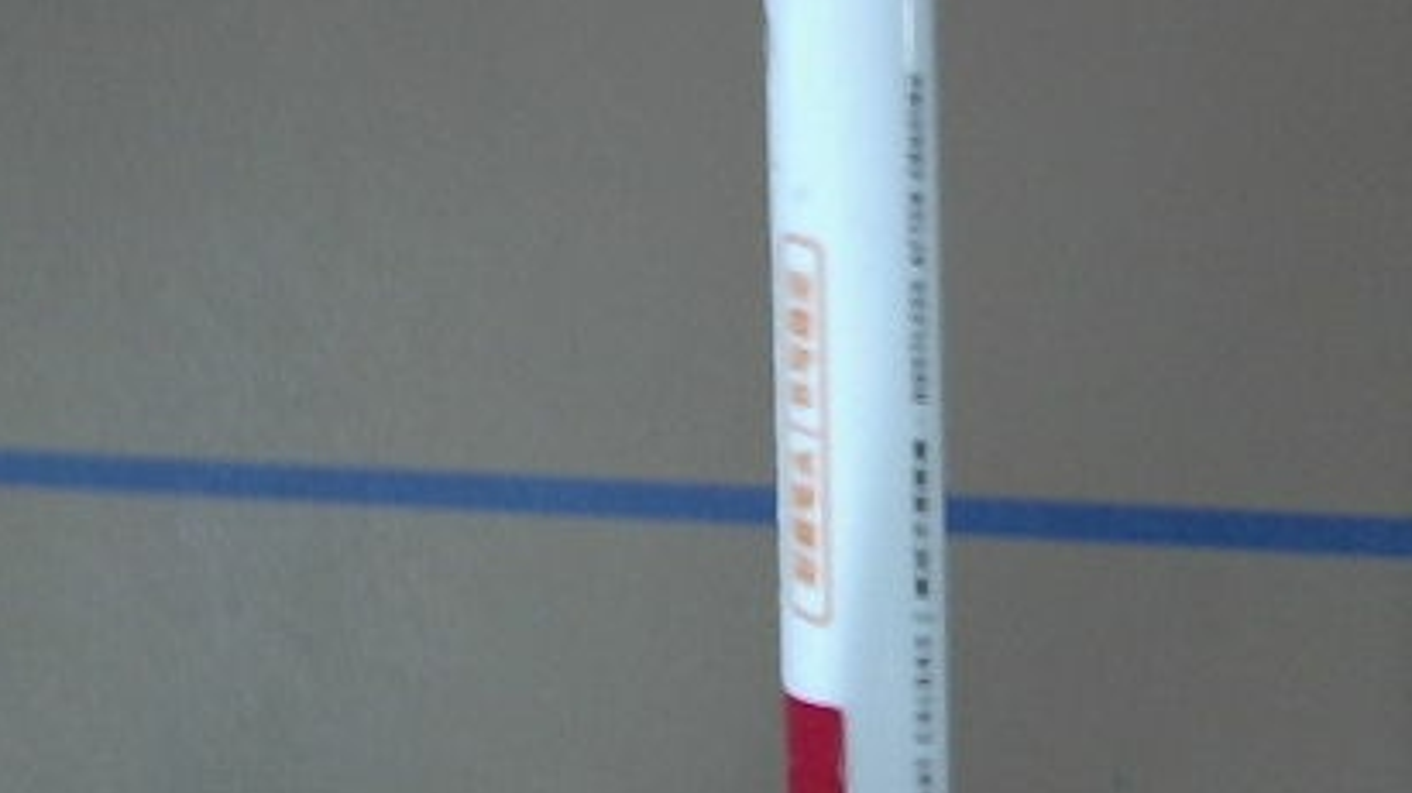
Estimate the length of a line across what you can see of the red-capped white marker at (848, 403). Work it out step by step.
Real span ≈ 1.3 cm
Endpoints: (776, 405), (938, 402)
Apparent span = √((938 - 776)² + (405 - 402)²) = 162 px
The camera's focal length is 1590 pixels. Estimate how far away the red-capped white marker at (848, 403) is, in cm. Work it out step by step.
Distance from the camera = focal length · real span / apparent span = 1590 · 1.3 / 162 = 12.8 cm
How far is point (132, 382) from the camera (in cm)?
37.8
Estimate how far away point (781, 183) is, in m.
0.130
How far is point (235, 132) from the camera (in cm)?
35.6
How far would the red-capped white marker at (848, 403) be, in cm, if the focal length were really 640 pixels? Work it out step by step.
Distance from the camera = focal length · real span / apparent span = 640 · 1.3 / 162 = 5.1 cm
